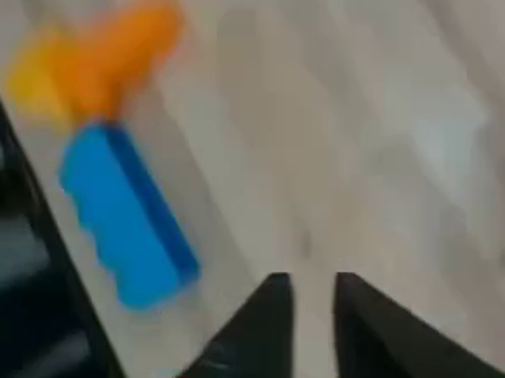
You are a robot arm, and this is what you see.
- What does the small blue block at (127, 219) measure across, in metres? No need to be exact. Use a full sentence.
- The small blue block at (127, 219) has a width of 0.06 metres.
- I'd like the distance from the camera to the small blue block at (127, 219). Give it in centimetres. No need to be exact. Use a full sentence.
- Measured from the camera, the small blue block at (127, 219) is 39 centimetres away.
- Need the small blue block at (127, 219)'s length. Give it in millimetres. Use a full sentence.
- In the real world, the longest dimension of the small blue block at (127, 219) is about 132 millimetres.
